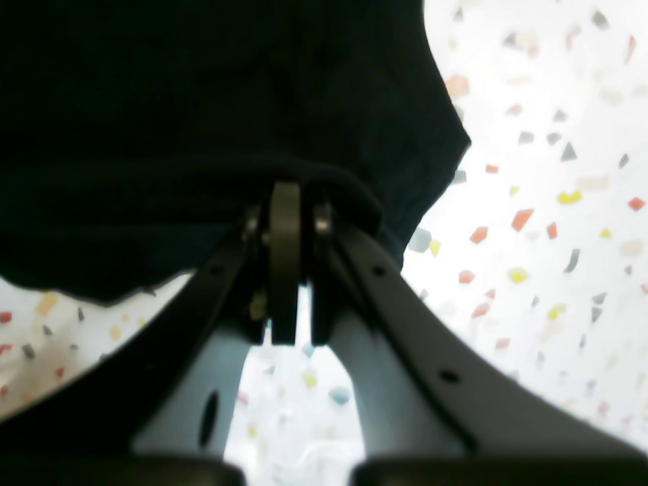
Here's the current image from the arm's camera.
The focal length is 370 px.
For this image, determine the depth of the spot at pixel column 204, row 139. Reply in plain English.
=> The picture puts the spot at pixel column 204, row 139 at a depth of 18.0 cm.
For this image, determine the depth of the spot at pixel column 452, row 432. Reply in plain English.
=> The picture puts the spot at pixel column 452, row 432 at a depth of 5.0 cm.
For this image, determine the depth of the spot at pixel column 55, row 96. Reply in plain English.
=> The picture puts the spot at pixel column 55, row 96 at a depth of 16.8 cm.
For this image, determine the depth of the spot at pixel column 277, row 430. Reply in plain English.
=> The picture puts the spot at pixel column 277, row 430 at a depth of 24.1 cm.
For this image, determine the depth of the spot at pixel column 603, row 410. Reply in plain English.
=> The picture puts the spot at pixel column 603, row 410 at a depth of 25.0 cm.
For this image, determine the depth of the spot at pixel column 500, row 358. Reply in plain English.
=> The picture puts the spot at pixel column 500, row 358 at a depth of 23.6 cm.
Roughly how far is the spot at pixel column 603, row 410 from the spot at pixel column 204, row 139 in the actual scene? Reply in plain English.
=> The distance of the spot at pixel column 603, row 410 from the spot at pixel column 204, row 139 is about 29.5 cm.
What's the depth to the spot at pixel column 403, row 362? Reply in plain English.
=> The spot at pixel column 403, row 362 has a depth from the camera of 6.1 cm.
